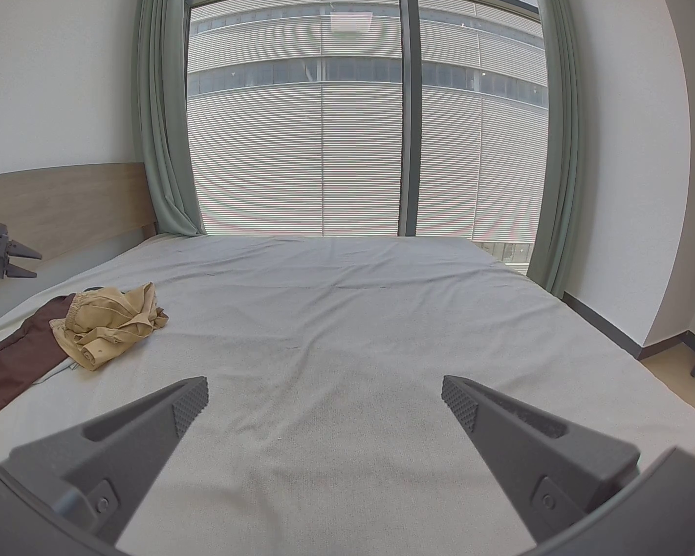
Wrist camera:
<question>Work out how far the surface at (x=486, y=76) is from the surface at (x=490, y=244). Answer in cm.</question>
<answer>Approx. 105.8 cm</answer>
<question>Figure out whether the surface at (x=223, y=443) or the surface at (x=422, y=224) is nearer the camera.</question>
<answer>The surface at (x=223, y=443)</answer>
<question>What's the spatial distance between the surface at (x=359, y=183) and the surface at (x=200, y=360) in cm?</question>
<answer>Approx. 131.0 cm</answer>
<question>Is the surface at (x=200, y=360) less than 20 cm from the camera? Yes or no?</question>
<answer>No</answer>
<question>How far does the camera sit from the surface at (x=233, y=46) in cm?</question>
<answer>Approx. 107.0 cm</answer>
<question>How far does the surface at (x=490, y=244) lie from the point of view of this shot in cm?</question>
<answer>Approx. 154.2 cm</answer>
